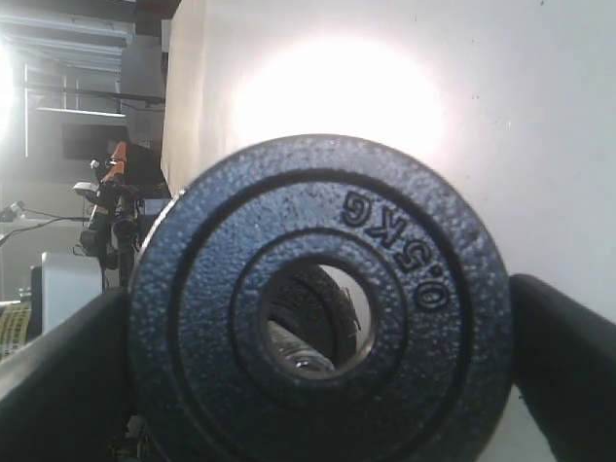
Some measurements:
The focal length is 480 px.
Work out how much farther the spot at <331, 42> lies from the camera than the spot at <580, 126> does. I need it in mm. Approx. 203 mm.
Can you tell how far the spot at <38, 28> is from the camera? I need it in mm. Approx. 4514 mm.
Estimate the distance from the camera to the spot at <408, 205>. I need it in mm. Approx. 96 mm.
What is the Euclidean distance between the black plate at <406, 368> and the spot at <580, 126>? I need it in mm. Approx. 106 mm.
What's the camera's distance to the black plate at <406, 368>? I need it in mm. Approx. 95 mm.
